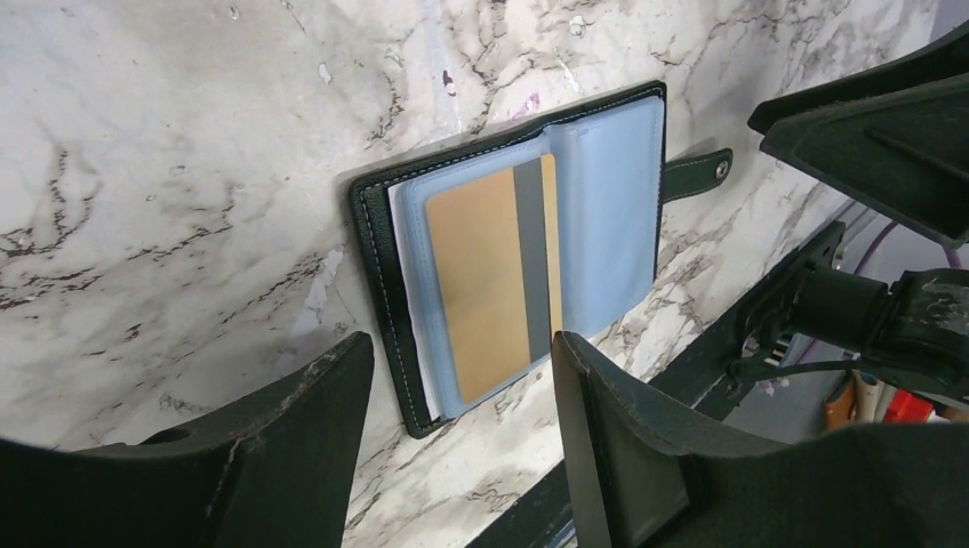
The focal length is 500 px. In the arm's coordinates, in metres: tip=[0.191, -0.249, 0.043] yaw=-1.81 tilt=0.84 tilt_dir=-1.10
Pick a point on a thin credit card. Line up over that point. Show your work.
Thin credit card: at (493, 217)
Where the gripper would land: (424, 318)
Gap right in the picture ≈ 0.028 m
Gap up in the picture ≈ 0.030 m
Picture right, in the arm's axes = (cos(yaw), sin(yaw)) = (cos(-1.81), sin(-1.81)) = (-0.237, -0.972)
Picture up, in the arm's axes = (-sin(yaw), cos(yaw)) = (0.972, -0.237)
Move = gap right × picture right + gap up × picture up = 0.028 × (-0.237, -0.972) + 0.030 × (0.972, -0.237) = (0.023, -0.034) m
Target = tip + move = (0.191, -0.249) + (0.023, -0.034) = (0.214, -0.283) m
Length of the move = √(0.023² + (-0.034)²) = 0.041 m
Lined up before the move (within 0.02 m)? 0.041 ≥ 0.02, so no
